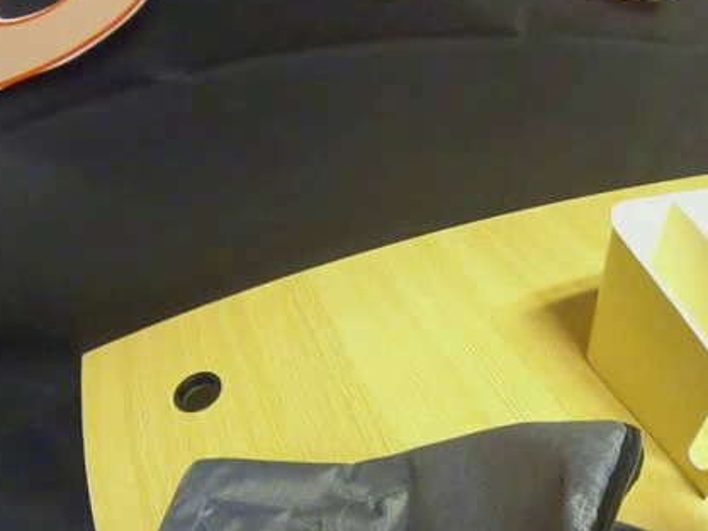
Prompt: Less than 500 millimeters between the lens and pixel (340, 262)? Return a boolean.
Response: False

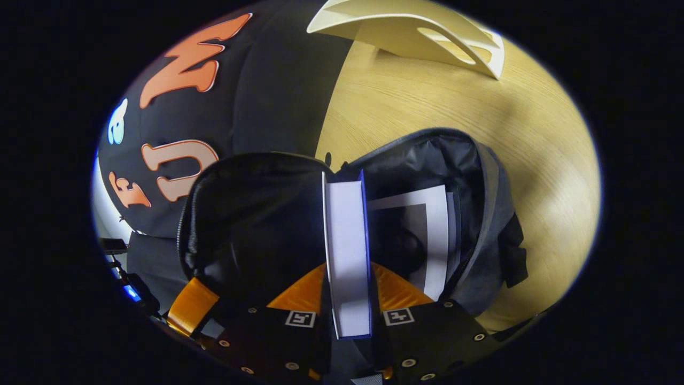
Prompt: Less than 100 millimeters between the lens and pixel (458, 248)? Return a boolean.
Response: False

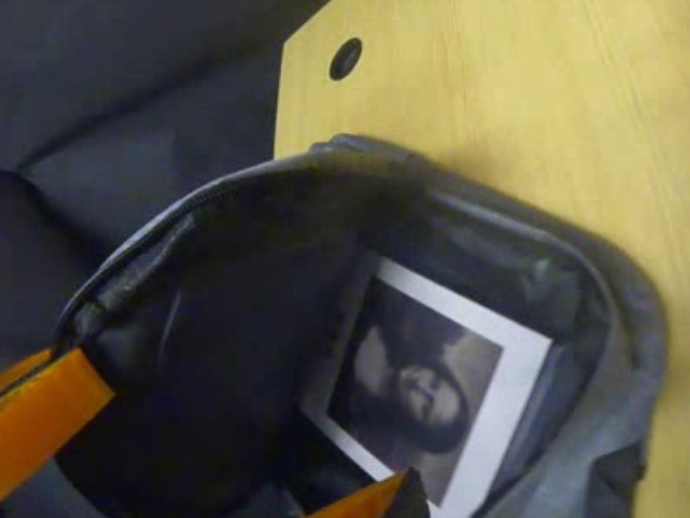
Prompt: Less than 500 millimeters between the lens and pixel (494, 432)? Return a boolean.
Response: True

